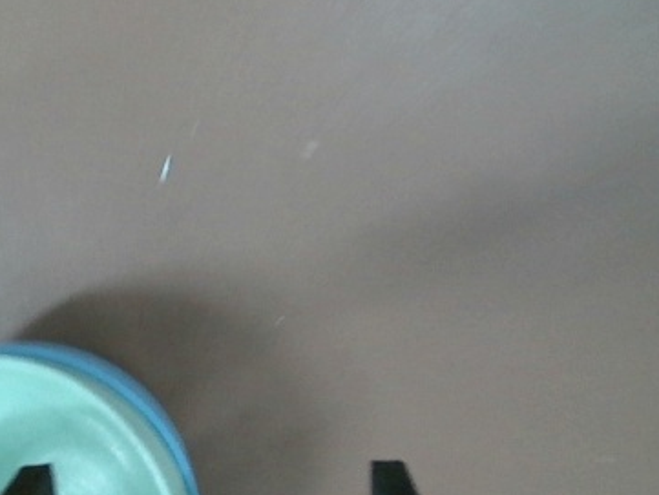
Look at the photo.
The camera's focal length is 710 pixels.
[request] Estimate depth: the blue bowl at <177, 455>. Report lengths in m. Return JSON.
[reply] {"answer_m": 0.248}
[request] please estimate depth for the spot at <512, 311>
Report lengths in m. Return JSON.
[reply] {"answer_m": 0.292}
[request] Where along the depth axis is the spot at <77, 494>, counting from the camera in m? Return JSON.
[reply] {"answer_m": 0.275}
